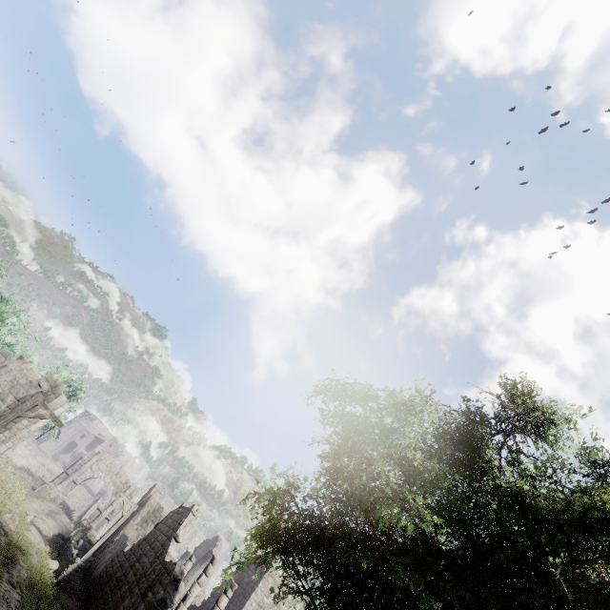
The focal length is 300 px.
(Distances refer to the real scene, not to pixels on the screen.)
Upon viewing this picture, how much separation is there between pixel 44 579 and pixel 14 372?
1622cm

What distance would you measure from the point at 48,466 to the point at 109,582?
2116 inches

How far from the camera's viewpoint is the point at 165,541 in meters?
17.8

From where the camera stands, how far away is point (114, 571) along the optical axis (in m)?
19.5

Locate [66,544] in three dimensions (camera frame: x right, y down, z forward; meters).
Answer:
(-16.32, 16.38, 20.84)

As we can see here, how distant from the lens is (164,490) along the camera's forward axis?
31750mm

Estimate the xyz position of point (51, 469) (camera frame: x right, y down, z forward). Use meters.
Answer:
(-47.19, 30.66, 56.88)

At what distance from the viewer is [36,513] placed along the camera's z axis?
77.2 ft

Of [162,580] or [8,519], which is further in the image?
[8,519]

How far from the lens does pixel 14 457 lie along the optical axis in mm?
41594

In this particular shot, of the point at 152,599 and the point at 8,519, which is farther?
the point at 8,519

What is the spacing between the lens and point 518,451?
29.3 feet

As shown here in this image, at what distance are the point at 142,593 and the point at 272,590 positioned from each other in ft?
43.9

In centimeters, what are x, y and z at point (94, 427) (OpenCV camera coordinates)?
(-4789, 2791, 6950)

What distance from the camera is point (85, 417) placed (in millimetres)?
69312

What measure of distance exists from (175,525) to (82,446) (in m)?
65.7

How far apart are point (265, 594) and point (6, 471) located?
76.9ft

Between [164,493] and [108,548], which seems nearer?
[108,548]

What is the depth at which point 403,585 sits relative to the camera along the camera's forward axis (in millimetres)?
5484

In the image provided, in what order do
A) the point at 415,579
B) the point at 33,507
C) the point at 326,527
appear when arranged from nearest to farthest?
the point at 415,579
the point at 326,527
the point at 33,507

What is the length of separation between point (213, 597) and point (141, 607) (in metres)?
18.3

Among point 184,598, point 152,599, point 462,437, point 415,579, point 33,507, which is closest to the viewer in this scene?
point 415,579

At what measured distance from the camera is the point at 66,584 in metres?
17.2
